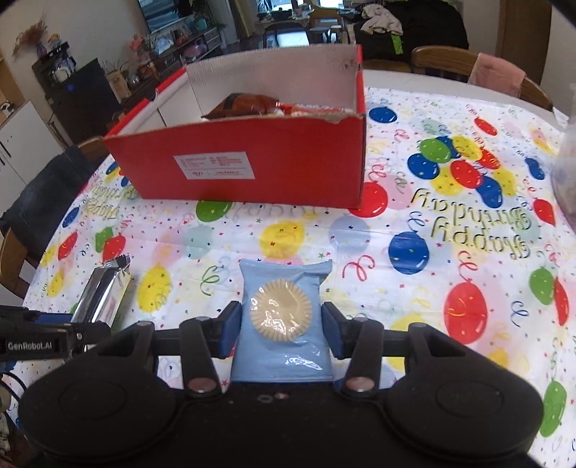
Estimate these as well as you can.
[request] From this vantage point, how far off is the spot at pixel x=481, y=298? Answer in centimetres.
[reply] 18.0 cm
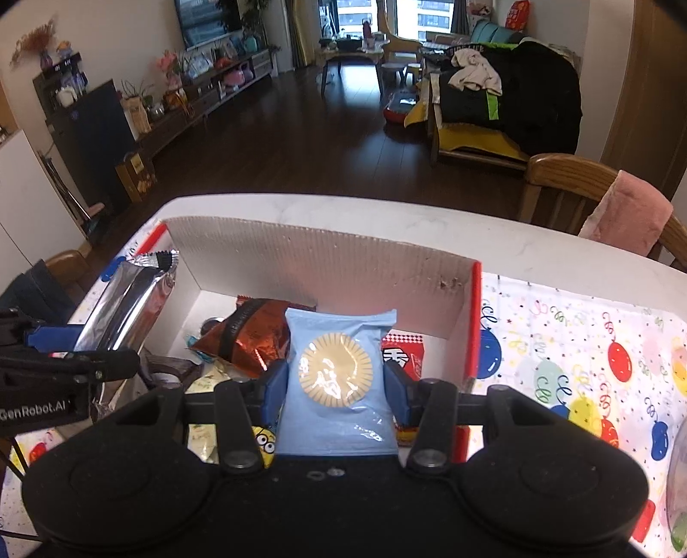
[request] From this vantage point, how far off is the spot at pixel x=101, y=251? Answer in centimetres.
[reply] 159.2 cm
